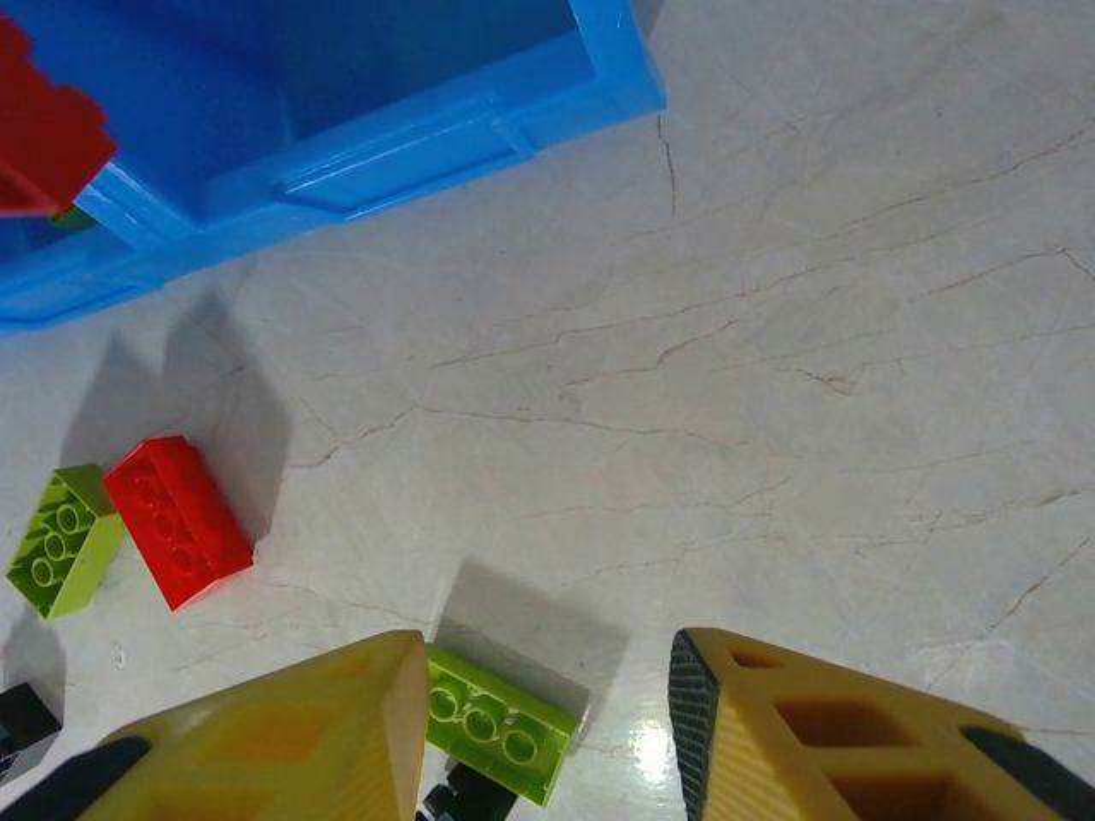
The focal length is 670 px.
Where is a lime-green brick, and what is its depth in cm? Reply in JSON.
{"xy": [498, 724], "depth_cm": 23.8}
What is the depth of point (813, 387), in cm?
20.3
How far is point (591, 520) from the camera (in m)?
0.231
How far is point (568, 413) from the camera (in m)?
0.230
